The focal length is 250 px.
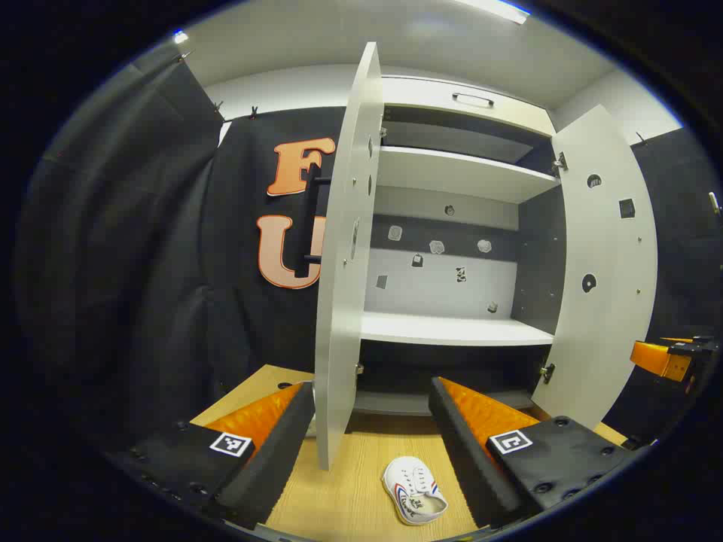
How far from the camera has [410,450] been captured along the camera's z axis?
0.405 m

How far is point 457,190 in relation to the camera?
2.154ft

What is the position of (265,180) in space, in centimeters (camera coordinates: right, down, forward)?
(-41.0, -43.7, 90.0)

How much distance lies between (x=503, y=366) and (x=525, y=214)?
539mm

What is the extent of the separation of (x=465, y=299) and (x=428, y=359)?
0.234m

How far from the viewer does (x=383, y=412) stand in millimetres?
420

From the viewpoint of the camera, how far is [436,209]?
68.9 centimetres

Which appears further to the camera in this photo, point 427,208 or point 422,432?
point 427,208

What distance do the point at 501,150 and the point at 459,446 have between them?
2.742 ft

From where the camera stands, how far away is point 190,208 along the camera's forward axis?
2.585 feet

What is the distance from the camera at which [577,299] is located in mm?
341

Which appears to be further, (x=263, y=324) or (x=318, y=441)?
(x=263, y=324)

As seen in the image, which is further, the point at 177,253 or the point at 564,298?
the point at 177,253

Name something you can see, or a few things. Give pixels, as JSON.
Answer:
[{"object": "wooden floor", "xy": [340, 497]}, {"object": "white shoe", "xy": [414, 491]}]

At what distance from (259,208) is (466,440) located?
1017mm

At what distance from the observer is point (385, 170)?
590mm

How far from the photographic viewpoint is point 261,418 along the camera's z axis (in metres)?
0.092

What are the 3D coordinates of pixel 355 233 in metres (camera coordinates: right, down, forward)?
(-0.007, -0.053, 0.296)
